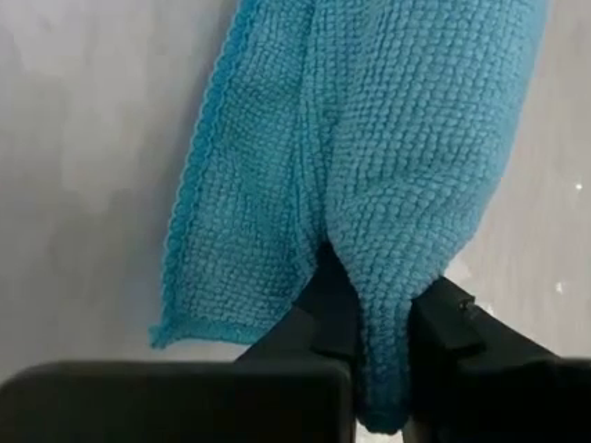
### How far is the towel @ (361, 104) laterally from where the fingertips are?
I'd say 0.3 centimeters to the left.

